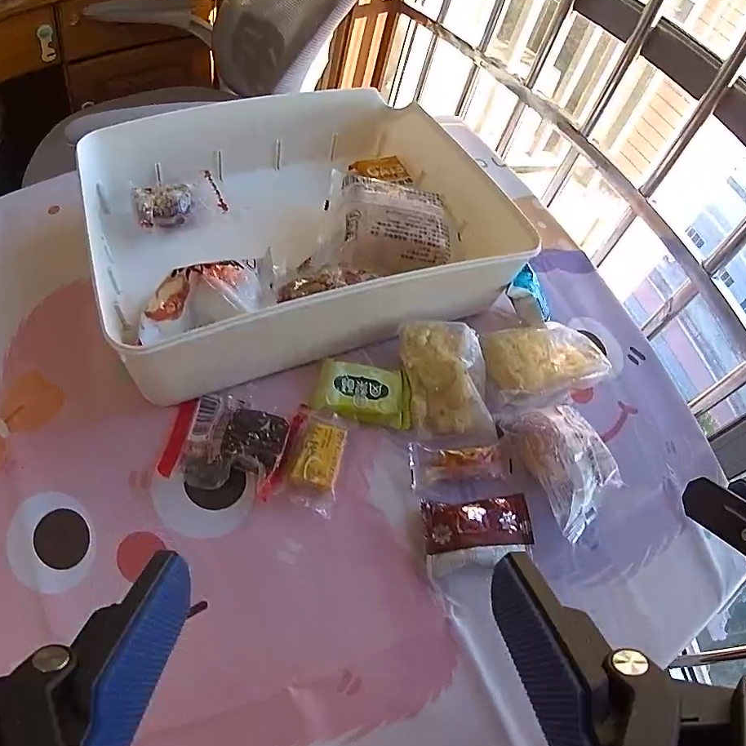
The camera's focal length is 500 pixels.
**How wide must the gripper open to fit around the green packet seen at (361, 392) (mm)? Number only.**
42

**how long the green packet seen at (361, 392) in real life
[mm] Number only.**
67

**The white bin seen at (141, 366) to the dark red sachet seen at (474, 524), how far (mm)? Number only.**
229

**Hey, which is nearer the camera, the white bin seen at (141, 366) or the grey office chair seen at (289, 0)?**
white bin

